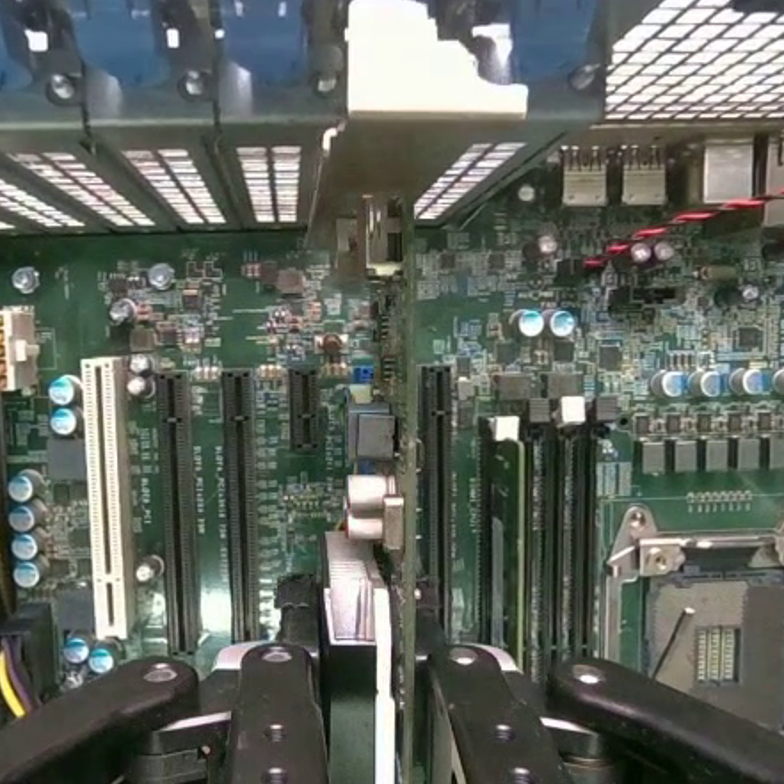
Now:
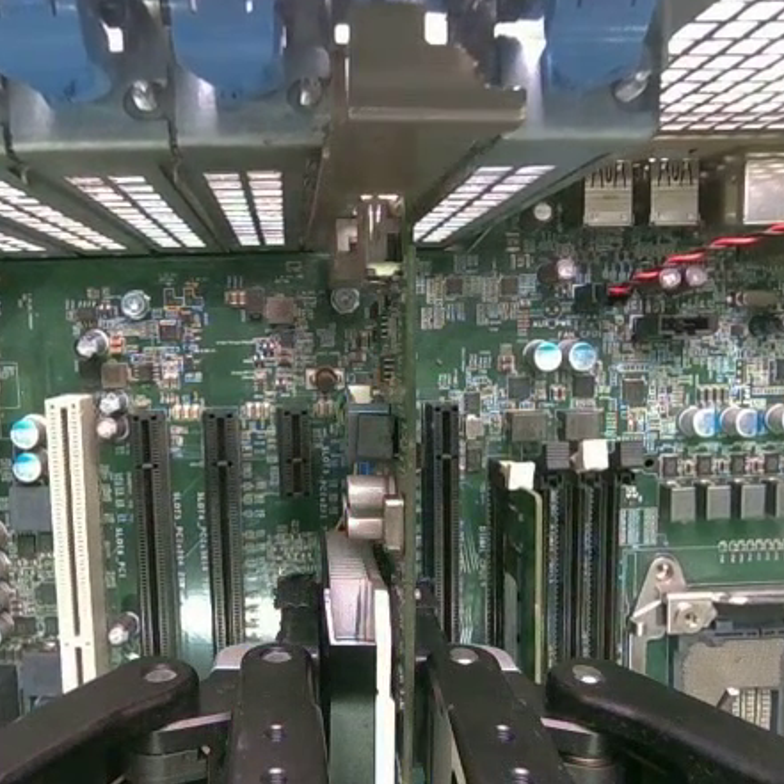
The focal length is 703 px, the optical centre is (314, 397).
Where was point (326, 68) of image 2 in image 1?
[340, 62]
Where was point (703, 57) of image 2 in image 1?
[653, 54]
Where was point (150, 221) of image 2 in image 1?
[182, 195]
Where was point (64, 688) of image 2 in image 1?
[96, 624]
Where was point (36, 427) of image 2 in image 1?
[72, 386]
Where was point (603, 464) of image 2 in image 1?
[580, 418]
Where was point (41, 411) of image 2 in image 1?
[77, 371]
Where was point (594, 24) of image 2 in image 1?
[549, 26]
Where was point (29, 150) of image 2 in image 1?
[101, 125]
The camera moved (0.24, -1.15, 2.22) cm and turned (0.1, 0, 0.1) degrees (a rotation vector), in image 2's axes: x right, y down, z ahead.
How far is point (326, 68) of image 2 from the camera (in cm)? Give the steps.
In image 1: (340, 62)
Lens distortion: small
Corrected for the turn = (340, 62) rotated by (-0.1, 0, -0.1) degrees = (339, 63)
Disparity in x = 339 - 326 = 13 px
Pixels from centre = 339 - 314 = 25 px
Depth = (focal length * move right - pixels from centre * move ahead) / disparity = (703 * 0.24 - 25 * 2.22) / 13 = (168.72 - 55.5) / 13 = 113.22 / 13 = 8.7 cm
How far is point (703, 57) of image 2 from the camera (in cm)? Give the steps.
In image 1: (653, 54)
Lens distortion: small
Corrected for the turn = (653, 54) rotated by (-0.1, 0, -0.1) degrees = (652, 55)
Disparity in x = 652 - 703 = -51 px
Pixels from centre = 652 - 314 = 338 px
Depth = (focal length * move right - pixels from centre * move ahead) / disparity = (703 * 0.24 - 338 * 2.22) / (-51) = (168.72 - 750.36) / (-51) = -581.64 / (-51) = 11.4 cm
